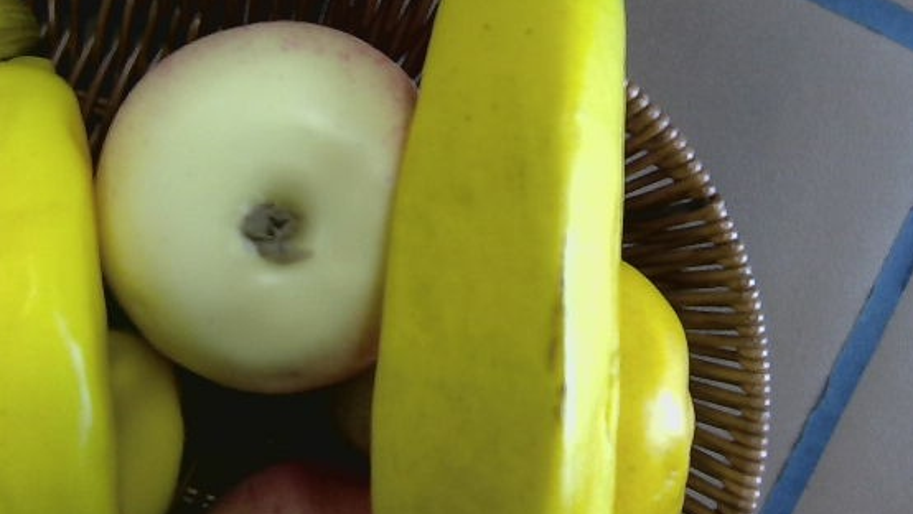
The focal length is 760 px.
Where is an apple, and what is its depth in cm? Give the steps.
Location: (249, 155)
Opposite edges: (217, 382), (273, 23)
Apparent span = √((273 - 217)² + (382 - 23)²) = 363 px
Physical span ≈ 7.3 cm
Depth = focal length · physical span / apparent span = 760 · 7.3 / 363 = 15.3 cm
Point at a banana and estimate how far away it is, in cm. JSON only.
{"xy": [495, 397], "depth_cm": 11.7}
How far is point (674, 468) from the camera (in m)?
0.15
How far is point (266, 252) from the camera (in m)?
0.14
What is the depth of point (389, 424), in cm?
12.9
